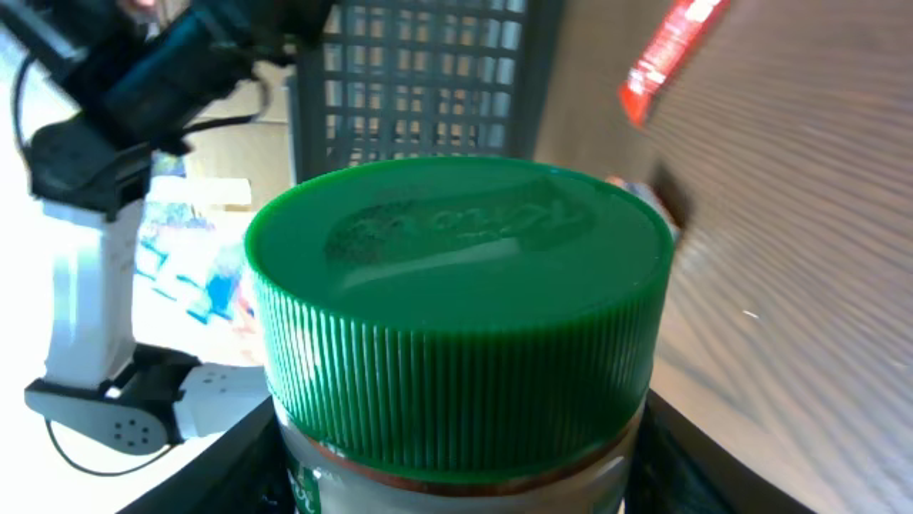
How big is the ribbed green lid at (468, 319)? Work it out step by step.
Physical size ≈ 5.8 cm
Edges: (261, 319), (658, 319)
Size in pixels = 658 - 261 = 397 px
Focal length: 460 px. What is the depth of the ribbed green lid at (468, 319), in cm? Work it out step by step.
Distance = focal length × physical size / size in pixels = 460 × 5.8 / 397 = 6.7 cm
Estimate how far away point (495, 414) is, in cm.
6.0
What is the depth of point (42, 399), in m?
0.400
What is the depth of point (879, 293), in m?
0.146
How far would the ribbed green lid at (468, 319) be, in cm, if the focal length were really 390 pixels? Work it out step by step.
Distance = focal length × physical size / size in pixels = 390 × 5.8 / 397 = 5.7 cm
